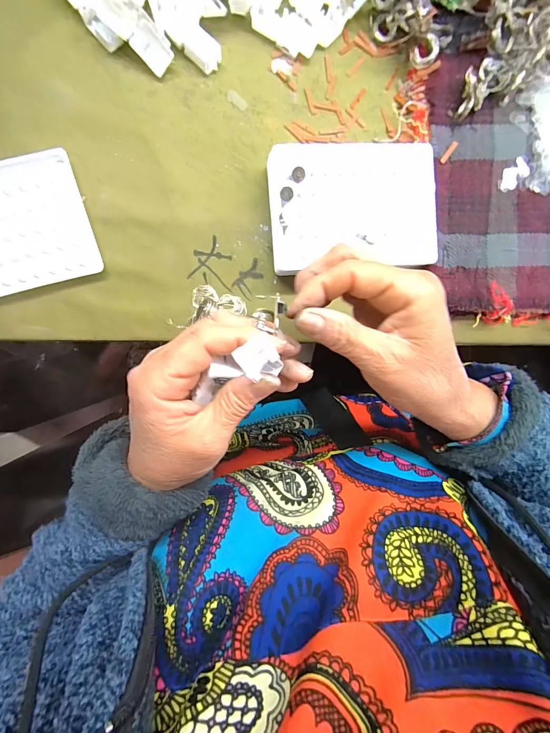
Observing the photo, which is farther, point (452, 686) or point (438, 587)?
point (438, 587)

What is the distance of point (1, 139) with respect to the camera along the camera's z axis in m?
0.253

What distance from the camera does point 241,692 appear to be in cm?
15.5

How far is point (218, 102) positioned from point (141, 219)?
11.6cm

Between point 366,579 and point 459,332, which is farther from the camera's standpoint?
point 459,332

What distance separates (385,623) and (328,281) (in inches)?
7.02

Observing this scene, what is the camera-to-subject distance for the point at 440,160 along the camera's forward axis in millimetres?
281

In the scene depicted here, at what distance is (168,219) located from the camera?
0.882ft

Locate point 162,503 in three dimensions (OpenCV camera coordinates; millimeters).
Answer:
(-68, 83, 202)

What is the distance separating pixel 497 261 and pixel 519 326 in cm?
6.9

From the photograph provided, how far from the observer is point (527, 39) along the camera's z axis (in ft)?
0.880

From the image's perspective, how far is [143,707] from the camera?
142mm

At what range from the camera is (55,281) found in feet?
0.860

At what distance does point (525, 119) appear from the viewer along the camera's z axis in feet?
0.937

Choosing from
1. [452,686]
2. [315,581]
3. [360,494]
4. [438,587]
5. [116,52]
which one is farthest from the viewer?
[116,52]

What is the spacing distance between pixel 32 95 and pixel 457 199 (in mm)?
350

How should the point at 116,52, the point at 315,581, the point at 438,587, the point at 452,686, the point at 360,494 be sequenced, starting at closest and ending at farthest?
the point at 452,686 < the point at 438,587 < the point at 315,581 < the point at 360,494 < the point at 116,52

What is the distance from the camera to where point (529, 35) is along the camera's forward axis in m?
0.264

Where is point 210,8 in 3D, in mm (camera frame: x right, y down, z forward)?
(-51, -281, 261)

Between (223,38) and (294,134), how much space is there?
0.301 ft

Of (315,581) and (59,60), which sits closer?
(315,581)

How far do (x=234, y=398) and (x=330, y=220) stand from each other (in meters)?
0.171

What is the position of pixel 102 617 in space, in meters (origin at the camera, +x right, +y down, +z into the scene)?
(-0.098, 0.143, 0.189)
